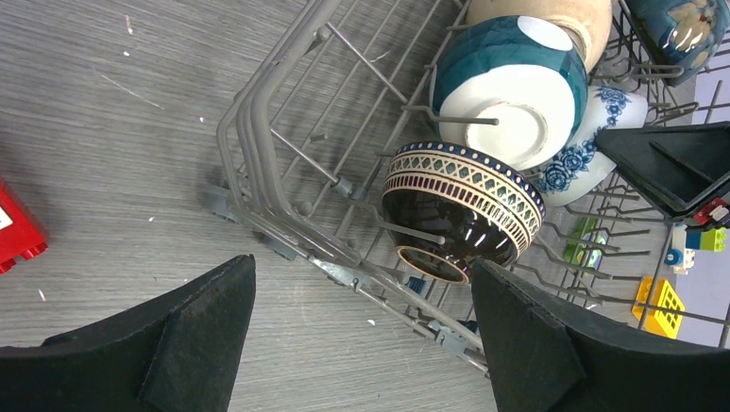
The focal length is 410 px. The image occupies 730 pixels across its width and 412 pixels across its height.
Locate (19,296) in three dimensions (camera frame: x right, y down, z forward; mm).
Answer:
(-192, 50, 225)

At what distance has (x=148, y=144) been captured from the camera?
10.15 inches

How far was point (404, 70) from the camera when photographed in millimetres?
364

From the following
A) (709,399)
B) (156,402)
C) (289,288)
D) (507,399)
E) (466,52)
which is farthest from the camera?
(289,288)

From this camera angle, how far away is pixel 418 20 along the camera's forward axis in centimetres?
37.1

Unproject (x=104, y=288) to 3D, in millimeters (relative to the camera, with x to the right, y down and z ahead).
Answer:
(-158, 50, 246)

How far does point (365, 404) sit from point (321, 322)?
0.091 metres

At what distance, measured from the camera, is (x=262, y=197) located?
150mm

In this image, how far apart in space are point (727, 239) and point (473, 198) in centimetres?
70.6

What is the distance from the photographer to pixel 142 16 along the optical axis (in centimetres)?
25.4

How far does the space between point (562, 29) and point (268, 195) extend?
26.0 centimetres

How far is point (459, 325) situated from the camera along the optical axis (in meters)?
0.190

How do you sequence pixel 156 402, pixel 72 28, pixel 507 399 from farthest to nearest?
1. pixel 72 28
2. pixel 507 399
3. pixel 156 402

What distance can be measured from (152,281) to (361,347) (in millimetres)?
175

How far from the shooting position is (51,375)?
2.11 inches

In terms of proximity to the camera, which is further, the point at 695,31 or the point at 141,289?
the point at 695,31

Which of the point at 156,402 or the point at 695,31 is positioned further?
the point at 695,31

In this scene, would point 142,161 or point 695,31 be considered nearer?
point 142,161

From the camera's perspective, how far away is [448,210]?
23.8 centimetres

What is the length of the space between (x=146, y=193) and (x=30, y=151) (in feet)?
0.202

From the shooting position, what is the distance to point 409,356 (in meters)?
0.378

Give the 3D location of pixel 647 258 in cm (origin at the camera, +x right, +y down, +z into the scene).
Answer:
(45.1, 8.5, 64.0)

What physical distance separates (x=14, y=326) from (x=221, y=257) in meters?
0.116
